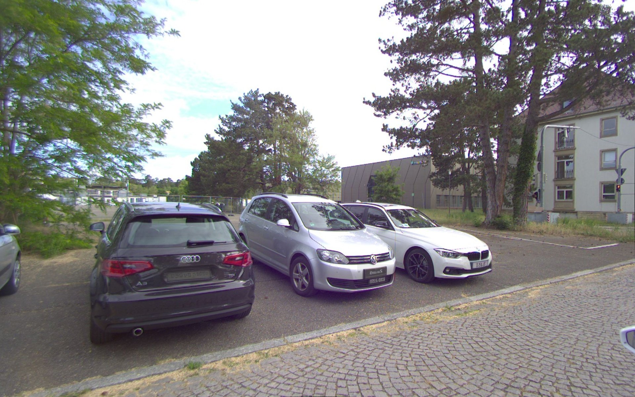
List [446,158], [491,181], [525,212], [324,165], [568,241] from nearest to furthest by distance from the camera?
[568,241] < [491,181] < [525,212] < [446,158] < [324,165]

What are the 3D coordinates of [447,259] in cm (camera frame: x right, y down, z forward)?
(237, 103, 601)

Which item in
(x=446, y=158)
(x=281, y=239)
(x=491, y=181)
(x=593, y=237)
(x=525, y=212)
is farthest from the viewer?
(x=446, y=158)

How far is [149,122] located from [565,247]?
1420 cm

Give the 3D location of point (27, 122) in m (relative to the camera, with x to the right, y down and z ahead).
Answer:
(-6.50, -1.67, 7.24)

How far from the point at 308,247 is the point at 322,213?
2.18 m

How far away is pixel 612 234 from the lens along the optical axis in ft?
45.7

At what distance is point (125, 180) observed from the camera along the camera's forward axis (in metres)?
10.3

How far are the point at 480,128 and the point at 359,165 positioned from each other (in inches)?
2157

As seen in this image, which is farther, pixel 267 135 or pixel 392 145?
pixel 267 135

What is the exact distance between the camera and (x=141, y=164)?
13045 millimetres

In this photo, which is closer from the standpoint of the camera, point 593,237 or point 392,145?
point 593,237

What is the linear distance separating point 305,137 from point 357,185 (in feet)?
111

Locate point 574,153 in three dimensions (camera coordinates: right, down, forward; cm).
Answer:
(3039, -545, 3882)

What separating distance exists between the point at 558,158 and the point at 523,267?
144 ft

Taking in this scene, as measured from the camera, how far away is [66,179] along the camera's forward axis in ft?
45.9

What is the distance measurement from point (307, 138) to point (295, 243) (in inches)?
1518

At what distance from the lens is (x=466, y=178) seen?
47.7m

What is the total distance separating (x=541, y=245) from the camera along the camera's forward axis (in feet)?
36.2

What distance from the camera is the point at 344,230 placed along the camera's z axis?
5.52m

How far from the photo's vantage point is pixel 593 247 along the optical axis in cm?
1095

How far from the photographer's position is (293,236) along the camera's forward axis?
17.9 ft
